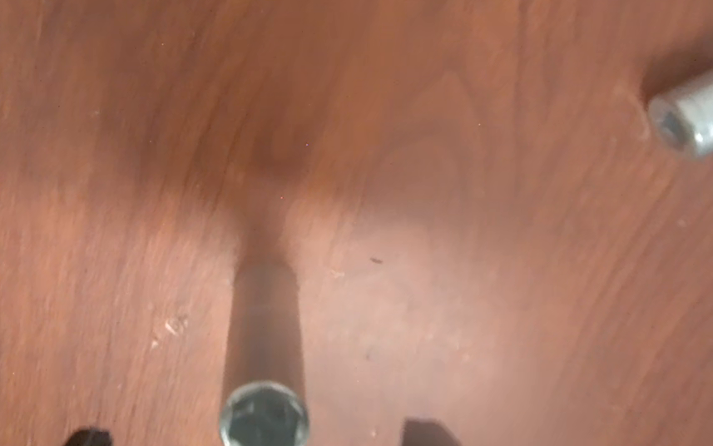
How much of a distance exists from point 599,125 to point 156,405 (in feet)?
0.453

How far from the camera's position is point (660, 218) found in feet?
0.524

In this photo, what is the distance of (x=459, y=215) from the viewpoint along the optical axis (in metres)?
0.152

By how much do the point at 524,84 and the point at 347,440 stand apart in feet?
0.343

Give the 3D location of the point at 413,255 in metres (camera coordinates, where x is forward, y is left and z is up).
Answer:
(0.155, -0.014, -0.007)

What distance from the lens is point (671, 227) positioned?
161 mm

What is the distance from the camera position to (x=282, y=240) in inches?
5.86

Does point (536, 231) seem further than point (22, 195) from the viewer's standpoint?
Yes

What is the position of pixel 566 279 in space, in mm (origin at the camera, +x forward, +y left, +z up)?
(163, -53, -12)

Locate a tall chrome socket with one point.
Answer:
(267, 330)

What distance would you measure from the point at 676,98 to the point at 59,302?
0.161 meters

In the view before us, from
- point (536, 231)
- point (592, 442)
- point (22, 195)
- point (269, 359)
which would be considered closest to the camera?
point (269, 359)

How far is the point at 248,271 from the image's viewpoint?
14.8 cm

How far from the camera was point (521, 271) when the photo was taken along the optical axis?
0.160 metres

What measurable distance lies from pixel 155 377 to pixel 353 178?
0.077 m

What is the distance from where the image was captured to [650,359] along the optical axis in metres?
0.175

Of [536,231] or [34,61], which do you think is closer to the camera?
[34,61]

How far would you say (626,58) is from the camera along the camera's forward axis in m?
0.143
